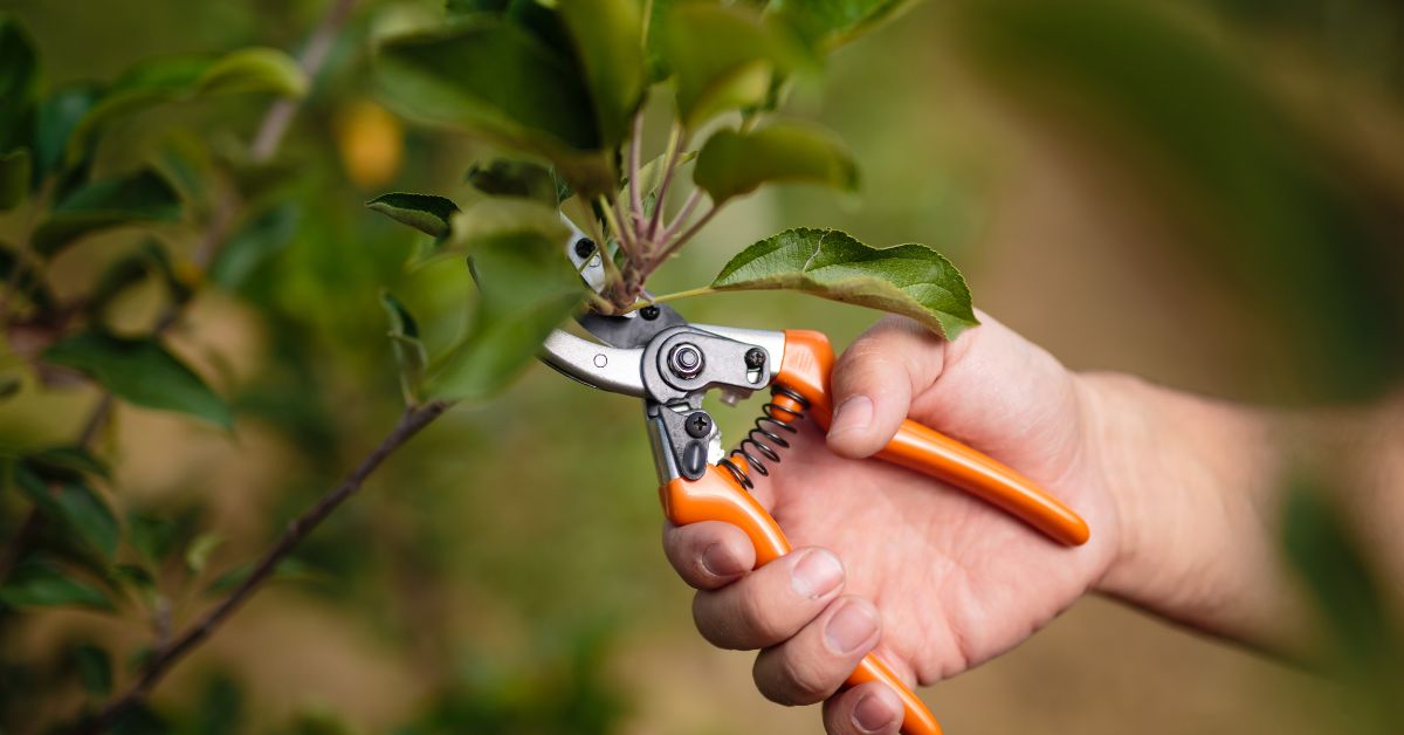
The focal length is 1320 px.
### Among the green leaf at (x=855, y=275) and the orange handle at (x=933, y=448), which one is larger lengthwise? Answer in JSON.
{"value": "orange handle"}

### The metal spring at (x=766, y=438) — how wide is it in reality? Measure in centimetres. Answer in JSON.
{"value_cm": 1.3}

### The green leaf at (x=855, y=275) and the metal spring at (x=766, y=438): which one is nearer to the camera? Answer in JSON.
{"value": "green leaf"}

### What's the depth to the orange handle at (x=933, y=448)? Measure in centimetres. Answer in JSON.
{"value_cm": 43.1}

